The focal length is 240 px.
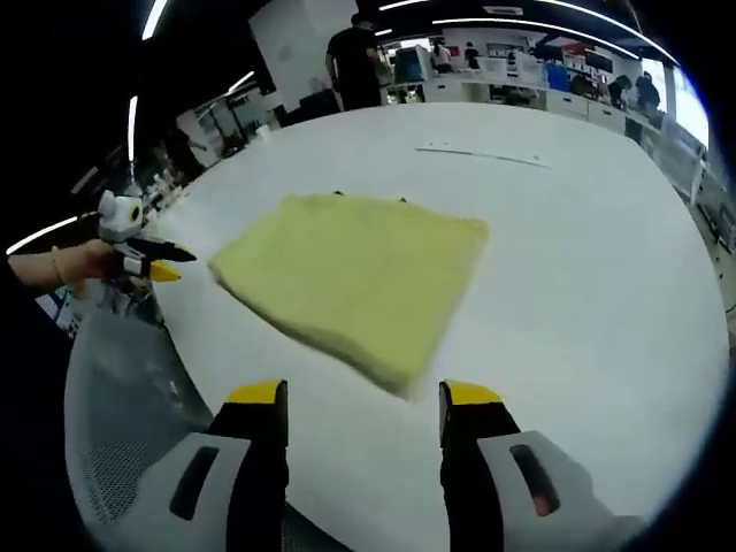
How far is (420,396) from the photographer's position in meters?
0.162

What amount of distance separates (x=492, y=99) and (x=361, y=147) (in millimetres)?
4398

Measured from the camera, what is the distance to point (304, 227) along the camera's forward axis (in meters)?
0.353

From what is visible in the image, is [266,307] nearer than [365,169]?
Yes

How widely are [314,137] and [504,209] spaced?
0.797 meters

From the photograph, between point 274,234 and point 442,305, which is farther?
point 274,234

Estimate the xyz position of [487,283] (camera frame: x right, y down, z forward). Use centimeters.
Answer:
(11.7, 0.6, 21.0)

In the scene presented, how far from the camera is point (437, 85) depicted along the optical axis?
5.369 ft

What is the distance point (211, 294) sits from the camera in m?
0.325

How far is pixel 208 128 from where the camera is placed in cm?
421.2

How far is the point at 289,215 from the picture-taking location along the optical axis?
38.7cm

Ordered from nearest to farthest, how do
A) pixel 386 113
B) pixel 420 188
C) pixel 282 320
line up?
1. pixel 282 320
2. pixel 420 188
3. pixel 386 113

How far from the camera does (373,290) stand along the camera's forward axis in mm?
239

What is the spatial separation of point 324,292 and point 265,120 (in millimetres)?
5998

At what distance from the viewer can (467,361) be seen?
0.170 m

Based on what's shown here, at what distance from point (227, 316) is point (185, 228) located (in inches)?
21.51

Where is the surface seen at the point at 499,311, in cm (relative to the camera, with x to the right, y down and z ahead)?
(11.9, 3.0, 18.8)
